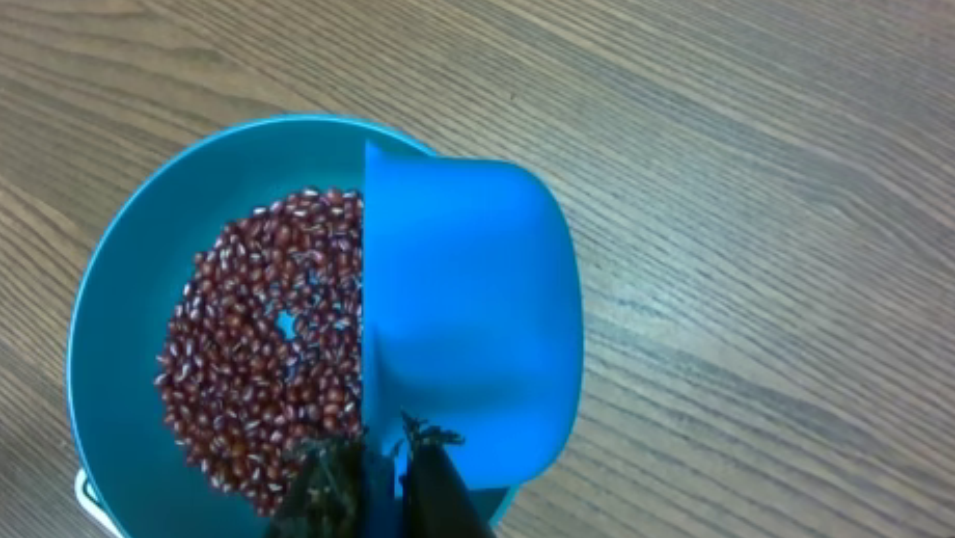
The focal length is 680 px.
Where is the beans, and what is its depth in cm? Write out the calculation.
Location: (258, 362)
Edges: (258, 208), (258, 514)
Size in the image = 514 - 208 = 306 px
True size ≈ 12.2 cm
Distance from the camera = focal length * true size / size in the image = 680 * 12.2 / 306 = 27.1 cm
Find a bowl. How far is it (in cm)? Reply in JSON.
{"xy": [113, 302], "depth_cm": 25.2}
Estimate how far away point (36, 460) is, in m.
0.343
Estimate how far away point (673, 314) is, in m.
0.306
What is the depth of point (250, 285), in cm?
28.2
